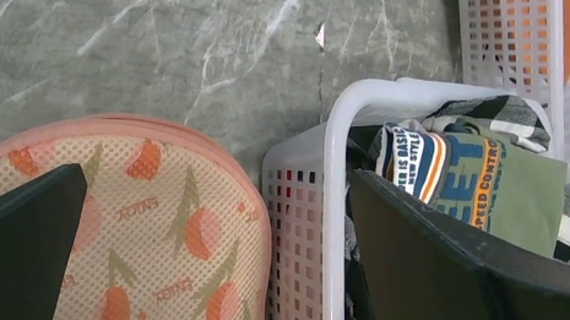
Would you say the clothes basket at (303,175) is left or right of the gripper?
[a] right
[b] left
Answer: [a] right
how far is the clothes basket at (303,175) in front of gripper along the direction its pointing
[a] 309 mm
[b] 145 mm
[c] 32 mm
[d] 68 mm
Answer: [d] 68 mm
